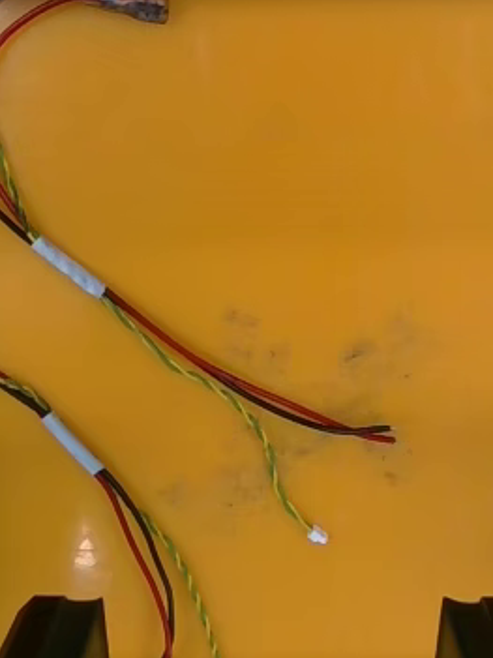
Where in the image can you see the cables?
(180, 347)

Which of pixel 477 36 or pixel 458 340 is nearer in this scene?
pixel 477 36

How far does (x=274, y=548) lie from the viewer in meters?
0.24

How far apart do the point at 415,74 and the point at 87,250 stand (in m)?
0.10

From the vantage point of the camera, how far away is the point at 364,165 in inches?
7.71

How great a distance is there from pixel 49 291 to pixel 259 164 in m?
0.07

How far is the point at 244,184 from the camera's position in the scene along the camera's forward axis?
20.0 cm

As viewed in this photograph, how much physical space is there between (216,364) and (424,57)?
10.4 centimetres

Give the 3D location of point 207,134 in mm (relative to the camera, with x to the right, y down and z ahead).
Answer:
(-11, -52, 196)

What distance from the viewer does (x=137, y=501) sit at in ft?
0.78

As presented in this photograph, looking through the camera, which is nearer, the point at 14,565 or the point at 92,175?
the point at 92,175

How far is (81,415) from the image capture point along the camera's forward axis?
9.01 inches

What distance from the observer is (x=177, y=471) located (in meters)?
0.23

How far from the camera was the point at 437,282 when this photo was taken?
206 mm

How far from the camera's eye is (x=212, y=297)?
212mm

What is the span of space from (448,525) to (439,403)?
0.04m

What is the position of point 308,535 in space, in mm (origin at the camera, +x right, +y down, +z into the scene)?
(20, 64, 239)

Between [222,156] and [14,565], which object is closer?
[222,156]
